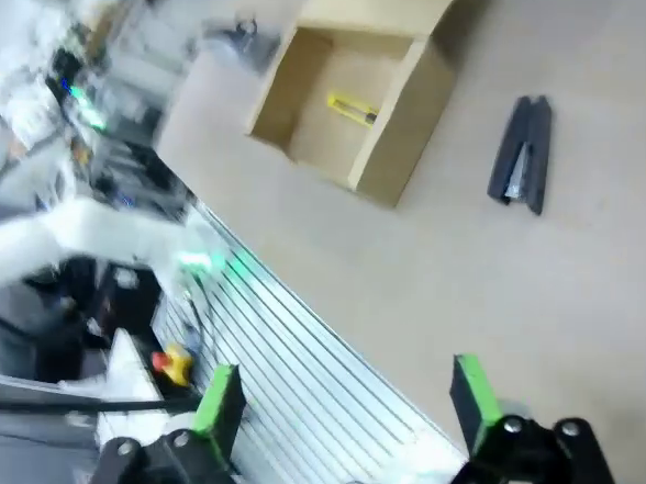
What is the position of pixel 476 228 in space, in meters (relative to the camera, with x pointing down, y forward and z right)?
(-0.015, 0.401, 0.163)

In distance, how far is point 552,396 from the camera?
12.39 inches

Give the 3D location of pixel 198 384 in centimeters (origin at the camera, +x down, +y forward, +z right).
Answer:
(35.7, 91.8, -31.5)

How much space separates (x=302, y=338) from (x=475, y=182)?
0.446 meters

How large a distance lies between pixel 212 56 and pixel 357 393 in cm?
81.4

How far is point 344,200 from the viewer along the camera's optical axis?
52.8cm

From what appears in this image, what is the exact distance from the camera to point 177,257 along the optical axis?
0.880 metres

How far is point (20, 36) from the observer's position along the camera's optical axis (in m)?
3.724

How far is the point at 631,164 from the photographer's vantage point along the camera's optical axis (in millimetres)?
296

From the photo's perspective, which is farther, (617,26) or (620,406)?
(617,26)

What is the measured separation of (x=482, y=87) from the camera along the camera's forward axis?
417mm

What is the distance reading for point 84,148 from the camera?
198.5 cm

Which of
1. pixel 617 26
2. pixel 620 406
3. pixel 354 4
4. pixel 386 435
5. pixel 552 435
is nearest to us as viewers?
pixel 552 435

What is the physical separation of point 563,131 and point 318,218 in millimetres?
339

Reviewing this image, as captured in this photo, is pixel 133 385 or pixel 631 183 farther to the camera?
pixel 133 385

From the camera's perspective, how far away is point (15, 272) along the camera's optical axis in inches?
26.15

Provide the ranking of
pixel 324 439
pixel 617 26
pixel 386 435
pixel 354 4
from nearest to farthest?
pixel 617 26 → pixel 354 4 → pixel 386 435 → pixel 324 439

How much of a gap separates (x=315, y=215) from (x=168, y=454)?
0.480 meters

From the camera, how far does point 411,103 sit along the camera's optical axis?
408 mm

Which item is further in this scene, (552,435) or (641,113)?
(641,113)

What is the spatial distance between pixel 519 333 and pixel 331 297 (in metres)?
0.247

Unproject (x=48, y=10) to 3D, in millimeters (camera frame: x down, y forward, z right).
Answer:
(-3219, 3823, -3763)

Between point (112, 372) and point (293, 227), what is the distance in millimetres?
850
